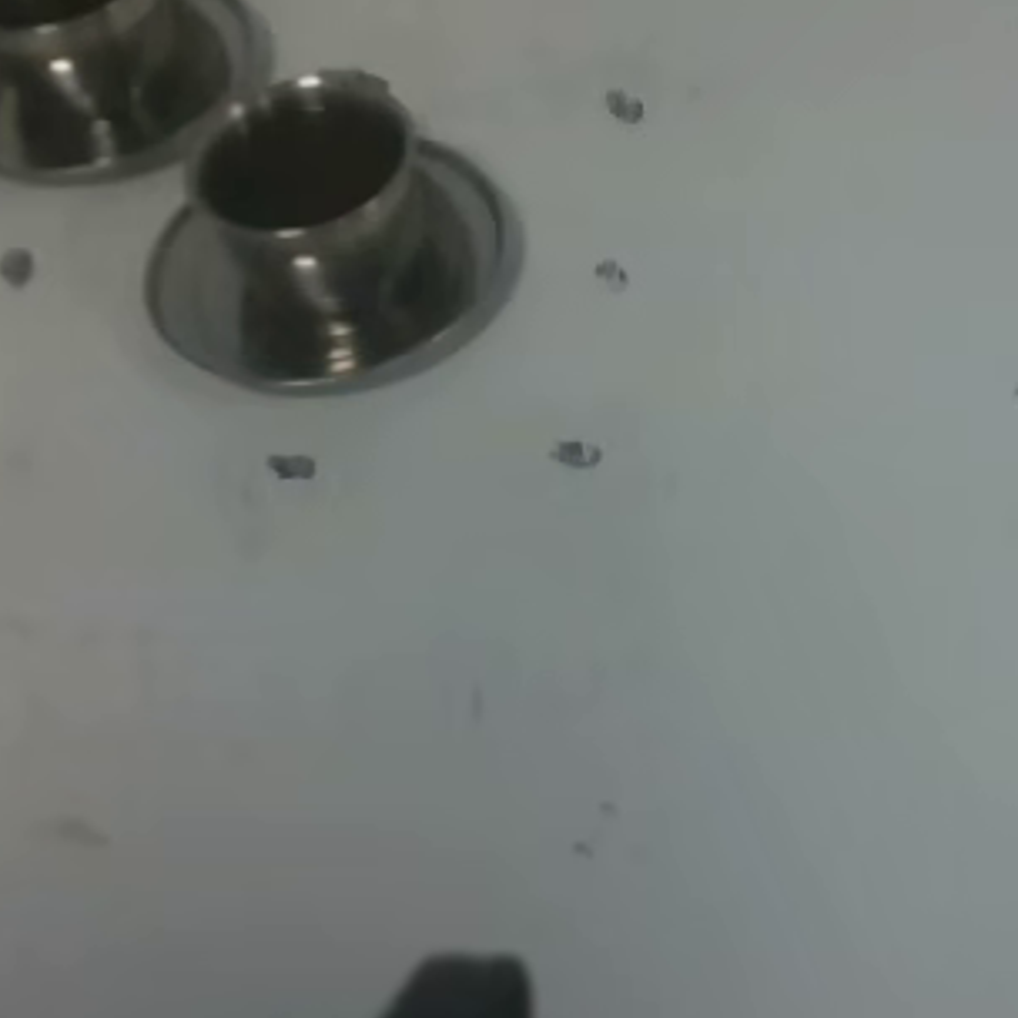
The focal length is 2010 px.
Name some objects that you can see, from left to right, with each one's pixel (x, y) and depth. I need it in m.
- metal cup: [309, 185]; 0.517 m
- metal saucer: [467, 266]; 0.527 m

